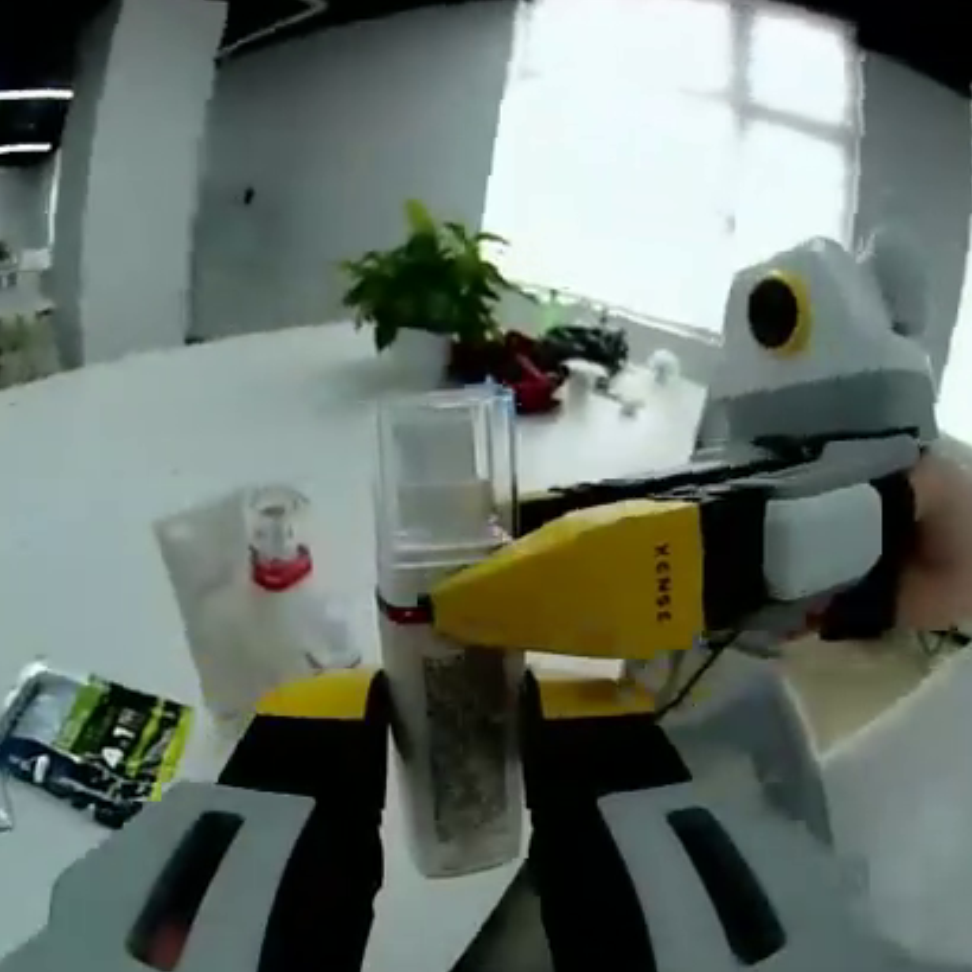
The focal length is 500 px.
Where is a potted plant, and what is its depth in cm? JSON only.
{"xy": [427, 292], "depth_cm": 91.1}
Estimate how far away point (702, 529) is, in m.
0.080
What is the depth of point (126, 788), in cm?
22.3
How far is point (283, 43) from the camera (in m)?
2.385
